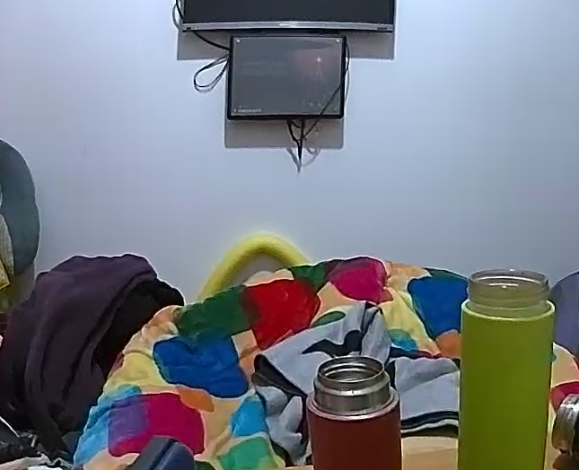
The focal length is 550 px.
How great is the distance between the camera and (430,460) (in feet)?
1.452

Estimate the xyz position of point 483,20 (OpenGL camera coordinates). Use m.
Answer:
(0.697, 0.840, -1.908)

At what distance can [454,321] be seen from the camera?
1.042 metres

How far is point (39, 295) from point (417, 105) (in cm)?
148.6

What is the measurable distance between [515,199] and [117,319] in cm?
160.5

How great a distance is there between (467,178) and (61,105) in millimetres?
1571

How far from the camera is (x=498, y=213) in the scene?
203.5 centimetres

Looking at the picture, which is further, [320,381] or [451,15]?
[451,15]

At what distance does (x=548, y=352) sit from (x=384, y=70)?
5.778 feet

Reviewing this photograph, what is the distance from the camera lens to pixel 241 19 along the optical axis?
1.841 m

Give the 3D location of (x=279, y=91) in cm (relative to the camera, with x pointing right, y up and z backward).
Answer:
(-4.8, 49.7, -187.8)

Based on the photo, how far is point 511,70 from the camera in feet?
6.359

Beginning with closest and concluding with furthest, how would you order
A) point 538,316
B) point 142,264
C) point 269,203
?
point 538,316
point 142,264
point 269,203

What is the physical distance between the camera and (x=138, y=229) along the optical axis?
2.016 m

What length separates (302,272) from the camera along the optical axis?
1111 millimetres

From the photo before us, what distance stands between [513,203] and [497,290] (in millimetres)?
1867

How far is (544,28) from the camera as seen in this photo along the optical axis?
190.9 cm

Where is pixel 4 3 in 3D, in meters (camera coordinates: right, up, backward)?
(-1.188, 0.916, -1.854)

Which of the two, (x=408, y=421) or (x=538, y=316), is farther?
(x=408, y=421)

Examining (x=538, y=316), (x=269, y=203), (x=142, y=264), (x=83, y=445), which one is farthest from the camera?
(x=269, y=203)

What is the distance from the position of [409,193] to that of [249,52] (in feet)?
2.578

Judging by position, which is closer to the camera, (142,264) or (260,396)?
(260,396)

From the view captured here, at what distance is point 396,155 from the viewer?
78.51 inches
